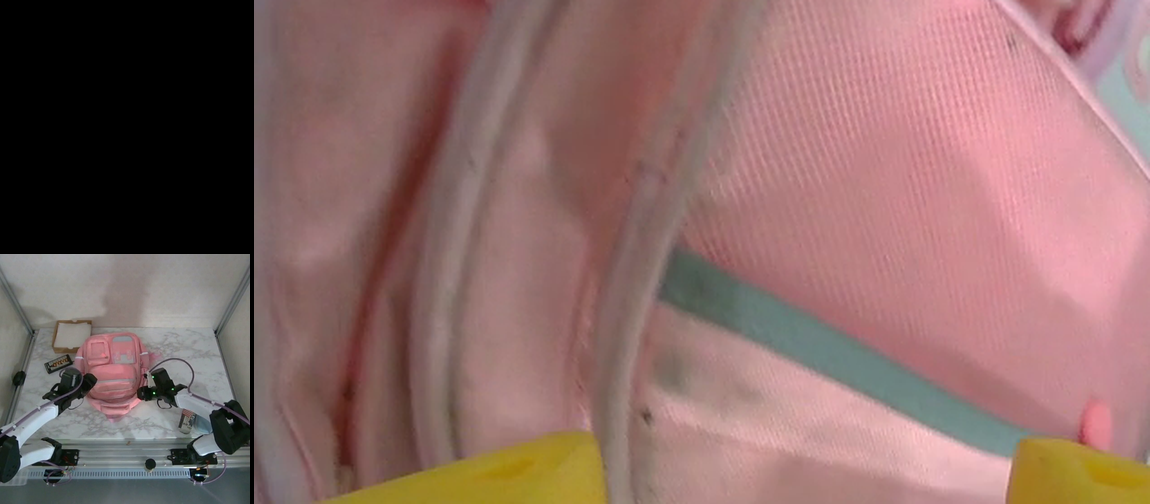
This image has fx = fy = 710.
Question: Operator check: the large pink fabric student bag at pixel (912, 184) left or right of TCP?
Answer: right

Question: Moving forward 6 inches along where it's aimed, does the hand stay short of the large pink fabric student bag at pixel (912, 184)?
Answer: no

